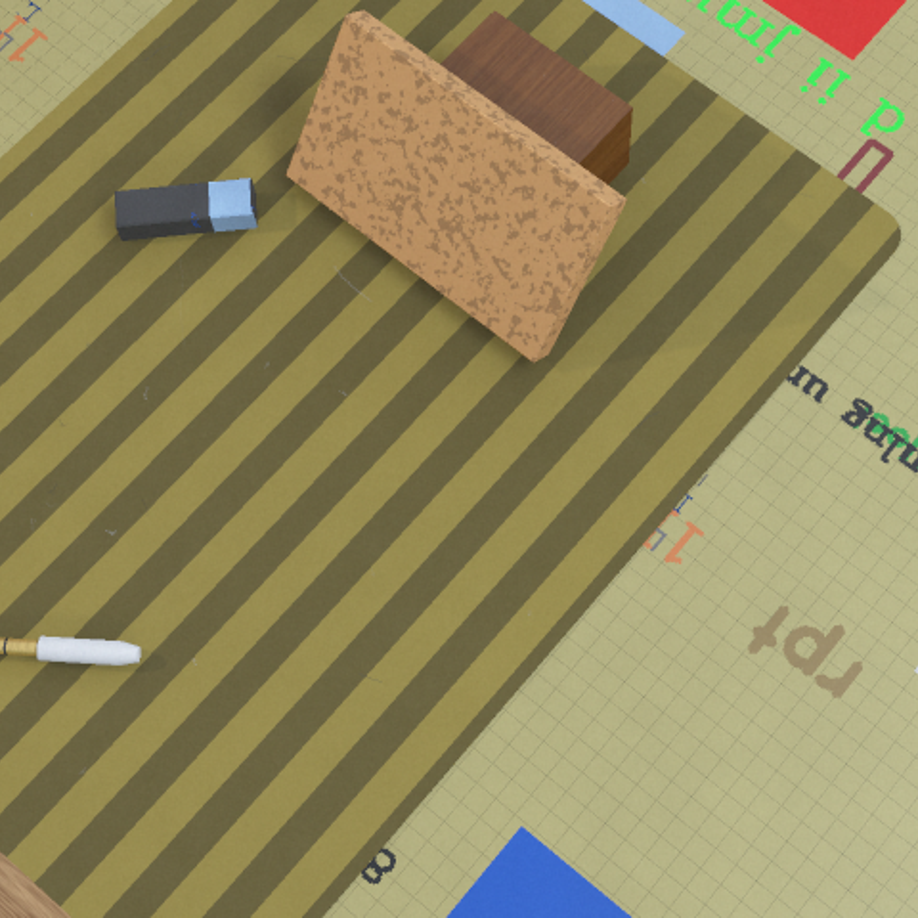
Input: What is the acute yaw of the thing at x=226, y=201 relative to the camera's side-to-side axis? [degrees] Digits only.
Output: 5
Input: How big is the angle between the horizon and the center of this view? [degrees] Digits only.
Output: 68
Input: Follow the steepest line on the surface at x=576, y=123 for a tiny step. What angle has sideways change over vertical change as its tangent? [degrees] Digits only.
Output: 90
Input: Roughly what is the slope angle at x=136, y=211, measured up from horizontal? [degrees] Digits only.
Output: 0
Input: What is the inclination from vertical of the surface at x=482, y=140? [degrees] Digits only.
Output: 37
